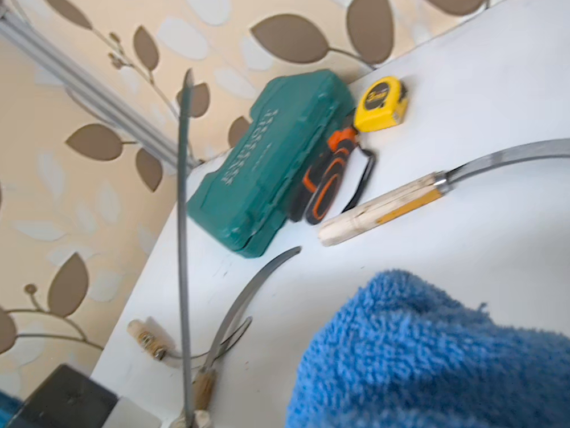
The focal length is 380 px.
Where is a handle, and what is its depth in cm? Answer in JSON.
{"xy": [404, 199], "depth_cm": 34.3}
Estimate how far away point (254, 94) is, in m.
0.651
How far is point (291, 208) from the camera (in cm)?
45.5
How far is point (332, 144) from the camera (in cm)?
46.4
